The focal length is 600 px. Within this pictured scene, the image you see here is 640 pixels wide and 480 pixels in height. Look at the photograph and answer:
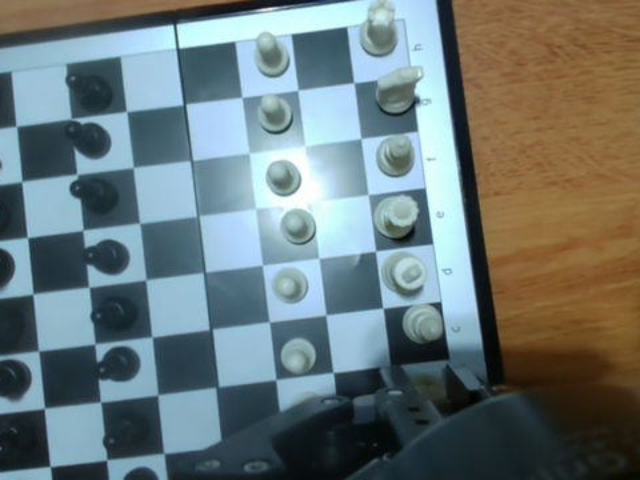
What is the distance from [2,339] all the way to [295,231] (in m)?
0.12

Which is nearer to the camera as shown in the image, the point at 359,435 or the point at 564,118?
the point at 359,435

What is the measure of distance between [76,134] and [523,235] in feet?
0.59

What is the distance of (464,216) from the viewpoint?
23.7cm

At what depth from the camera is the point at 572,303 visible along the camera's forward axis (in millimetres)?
247

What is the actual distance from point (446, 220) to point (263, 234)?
0.07 m

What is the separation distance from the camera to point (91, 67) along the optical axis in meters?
0.24

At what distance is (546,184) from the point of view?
0.822ft

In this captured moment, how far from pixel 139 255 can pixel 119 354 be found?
0.04 m

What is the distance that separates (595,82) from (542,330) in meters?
0.11

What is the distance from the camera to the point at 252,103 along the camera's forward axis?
0.24 meters

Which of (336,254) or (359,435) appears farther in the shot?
(336,254)

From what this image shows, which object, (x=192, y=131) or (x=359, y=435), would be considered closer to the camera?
(x=359, y=435)

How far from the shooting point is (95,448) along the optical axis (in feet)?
0.78

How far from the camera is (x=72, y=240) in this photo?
0.790ft

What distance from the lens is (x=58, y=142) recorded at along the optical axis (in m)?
0.24

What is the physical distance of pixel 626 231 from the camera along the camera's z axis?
0.815ft

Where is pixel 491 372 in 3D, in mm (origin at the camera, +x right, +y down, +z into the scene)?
(66, 51, 233)

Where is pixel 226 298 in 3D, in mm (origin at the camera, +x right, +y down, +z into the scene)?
(-37, 23, 237)

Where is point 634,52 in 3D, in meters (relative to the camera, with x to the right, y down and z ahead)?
(0.131, -0.078, 0.253)

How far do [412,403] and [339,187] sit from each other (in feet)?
0.40
